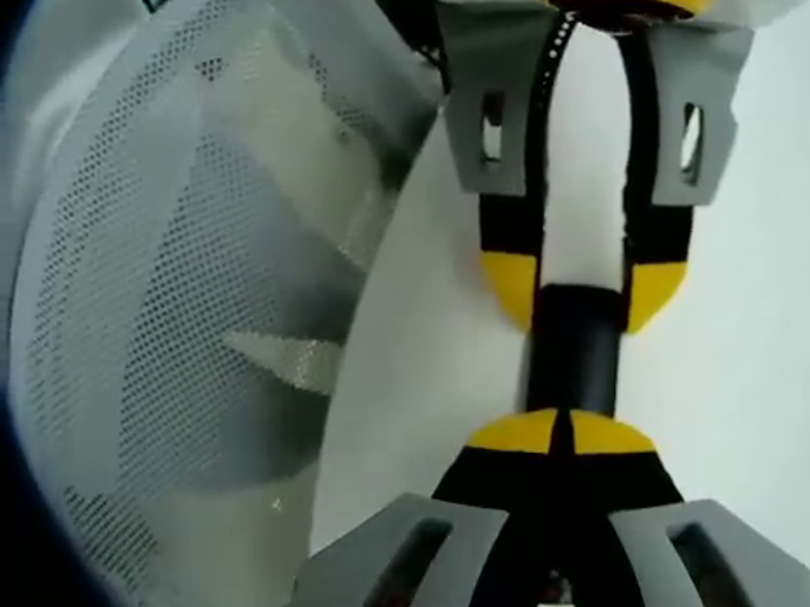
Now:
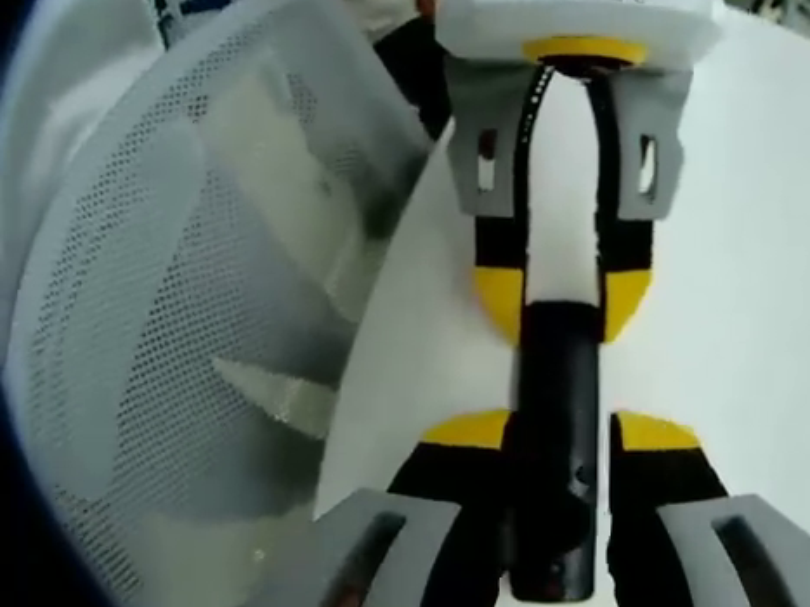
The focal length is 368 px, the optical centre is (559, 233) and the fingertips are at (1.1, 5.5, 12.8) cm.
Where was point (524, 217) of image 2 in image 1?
[539, 192]
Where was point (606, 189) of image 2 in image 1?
[638, 162]
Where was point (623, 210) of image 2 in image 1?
[659, 193]
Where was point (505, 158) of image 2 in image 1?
[516, 125]
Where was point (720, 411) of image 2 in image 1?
[739, 416]
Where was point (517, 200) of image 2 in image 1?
[530, 175]
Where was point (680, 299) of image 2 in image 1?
[714, 291]
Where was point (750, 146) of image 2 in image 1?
[792, 120]
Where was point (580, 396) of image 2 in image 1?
[596, 387]
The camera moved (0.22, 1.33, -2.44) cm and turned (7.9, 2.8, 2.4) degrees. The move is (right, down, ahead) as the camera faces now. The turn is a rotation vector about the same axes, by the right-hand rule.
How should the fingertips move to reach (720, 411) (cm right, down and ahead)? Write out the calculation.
Match in image 1: (739, 416)
Lens distortion: large, but it mostly cancels out here
With the camera's turn undone = (739, 416) rotated by (-7.9, -2.8, -2.4) degrees = (740, 471)
Disparity in y = 471 − 411 = 60 px
Pixels from centre = 471 − 233 = 238 px
Depth = (focal length × move down − pixels from centre × move ahead) ÷ disparity = (368 × 1.33 − 238 × (-2.44)) ÷ 60 = (489.44 − (-580.72)) ÷ 60 = 1070.16 ÷ 60 = 17.8 cm
Right of the camera ≈ 9.2 cm
Down from the camera ≈ 10.2 cm
Offset = (right, down, depth) − fingertips = (9.2, 10.2, 17.8) − (1.1, 5.5, 12.8) = (8.1, 4.7, 5.0) cm
Is that point where the fingertips would close? no
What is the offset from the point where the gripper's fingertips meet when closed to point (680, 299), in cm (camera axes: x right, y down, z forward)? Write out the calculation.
Match in image 1: (714, 291)
Lens distortion: small
With the camera's turn undone = (714, 291) rotated by (-7.9, -2.8, -2.4) degrees = (701, 336)
Disparity in y = 336 − 299 = 37 px
Pixels from centre = 336 − 233 = 103 px
Depth = (focal length × move down − pixels from centre × move ahead) ÷ disparity = (368 × 1.33 − 103 × (-2.44)) ÷ 37 = (489.44 − (-251.32)) ÷ 37 = 740.76 ÷ 37 = 20.0 cm
Right of the camera ≈ 6.9 cm
Down from the camera ≈ 3.8 cm
Offset = (right, down, depth) − fingertips = (6.9, 3.8, 20.0) − (1.1, 5.5, 12.8) = (5.8, -1.7, 7.2) cm
Is that point where the fingertips would close? no
